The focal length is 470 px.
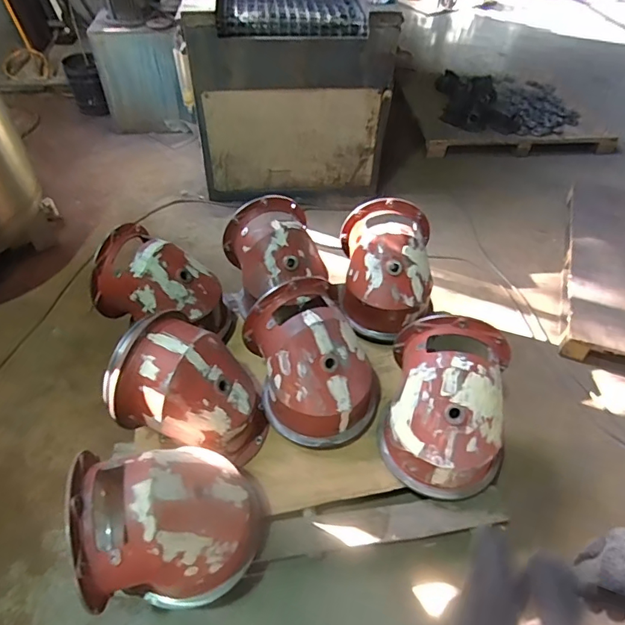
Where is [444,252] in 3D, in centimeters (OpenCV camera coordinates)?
(60.9, -27.6, 216.2)

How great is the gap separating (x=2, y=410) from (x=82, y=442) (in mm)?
353

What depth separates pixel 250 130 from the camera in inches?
83.92

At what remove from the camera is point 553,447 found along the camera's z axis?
1.597 meters

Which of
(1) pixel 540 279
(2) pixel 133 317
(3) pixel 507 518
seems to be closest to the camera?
(3) pixel 507 518

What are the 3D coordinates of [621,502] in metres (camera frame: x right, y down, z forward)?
(0.972, 0.598, 1.479)

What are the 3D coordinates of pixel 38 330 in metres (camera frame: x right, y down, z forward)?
(-1.059, 0.069, 1.817)

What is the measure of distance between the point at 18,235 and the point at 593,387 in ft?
7.708

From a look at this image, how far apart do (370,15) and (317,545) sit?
1944 mm

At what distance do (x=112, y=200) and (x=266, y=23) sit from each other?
3.852ft

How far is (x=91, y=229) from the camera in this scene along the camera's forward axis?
233.8 cm

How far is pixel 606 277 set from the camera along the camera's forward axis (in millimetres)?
1858

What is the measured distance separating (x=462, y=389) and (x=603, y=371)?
86.1 centimetres

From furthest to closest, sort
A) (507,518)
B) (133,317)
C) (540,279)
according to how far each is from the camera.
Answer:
(540,279)
(133,317)
(507,518)

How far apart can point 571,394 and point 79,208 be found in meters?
2.399

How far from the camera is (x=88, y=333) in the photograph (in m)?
1.762

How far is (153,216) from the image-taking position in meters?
2.338

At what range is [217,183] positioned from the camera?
232.8 cm

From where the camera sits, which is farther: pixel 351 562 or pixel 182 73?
pixel 182 73

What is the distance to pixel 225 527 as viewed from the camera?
108.8 cm

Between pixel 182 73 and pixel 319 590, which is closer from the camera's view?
pixel 319 590

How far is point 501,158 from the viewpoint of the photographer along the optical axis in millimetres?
2589
